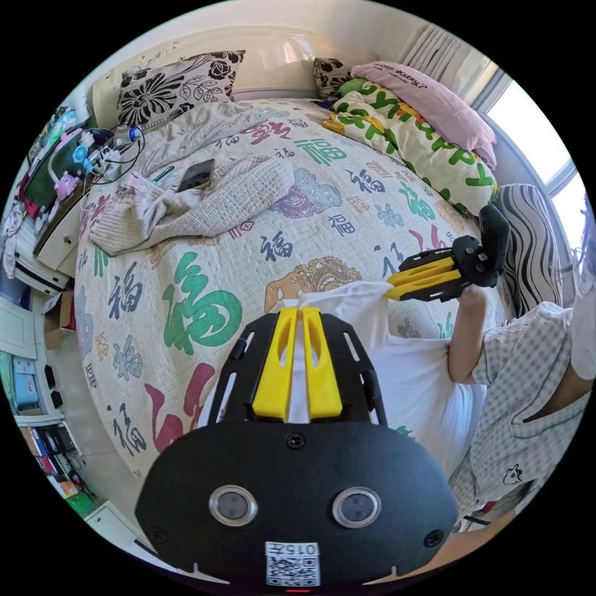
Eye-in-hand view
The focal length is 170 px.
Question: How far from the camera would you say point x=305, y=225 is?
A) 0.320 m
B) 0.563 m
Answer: A) 0.320 m

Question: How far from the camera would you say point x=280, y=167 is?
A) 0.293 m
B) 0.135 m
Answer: A) 0.293 m

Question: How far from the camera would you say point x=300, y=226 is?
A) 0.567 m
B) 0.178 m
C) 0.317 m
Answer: C) 0.317 m

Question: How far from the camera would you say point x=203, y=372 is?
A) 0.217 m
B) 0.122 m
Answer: A) 0.217 m

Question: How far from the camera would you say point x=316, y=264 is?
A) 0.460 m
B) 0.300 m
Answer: B) 0.300 m

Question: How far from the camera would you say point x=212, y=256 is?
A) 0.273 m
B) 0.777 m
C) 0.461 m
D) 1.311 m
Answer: A) 0.273 m

